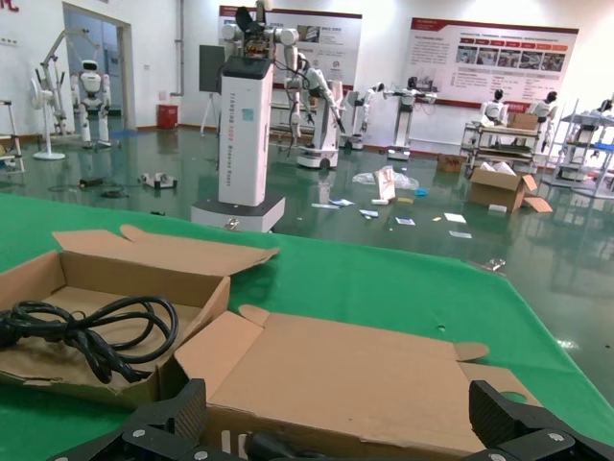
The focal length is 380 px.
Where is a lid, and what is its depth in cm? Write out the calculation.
Position in the image: (167, 252)
Edges: (54, 232), (258, 264)
Apparent size = √((258 − 54)² + (264 − 232)²) = 206 px
True size ≈ 30.6 cm
Distance = focal length × true size ÷ apparent size = 380 × 30.6 ÷ 206 = 56.4 cm
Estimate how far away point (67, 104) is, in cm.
530.2
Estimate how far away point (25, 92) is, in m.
4.793
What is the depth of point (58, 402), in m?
0.336
